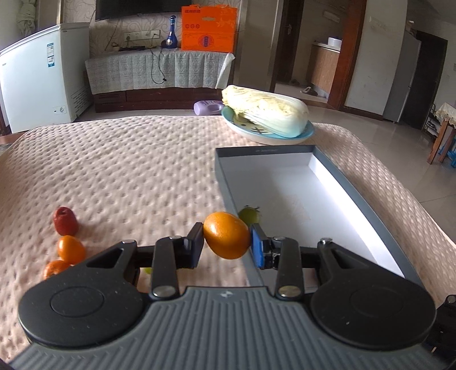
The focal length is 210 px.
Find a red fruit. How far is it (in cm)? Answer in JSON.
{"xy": [66, 221], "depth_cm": 18.9}
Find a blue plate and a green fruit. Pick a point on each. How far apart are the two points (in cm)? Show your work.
Blue plate: at (270, 138), depth ≈ 36.5 cm
Green fruit: at (249, 213), depth ≈ 22.9 cm
Gap in the image plane ≈ 12.1 cm
Depth gap = 36.5 − 22.9 = 13.6 cm
Straight-line distance = √(gap in the image plane² + depth gap²) = √(12.1² + 13.6²) = 18.2 cm
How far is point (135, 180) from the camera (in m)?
0.292
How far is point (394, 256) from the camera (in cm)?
18.0
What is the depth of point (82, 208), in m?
0.236
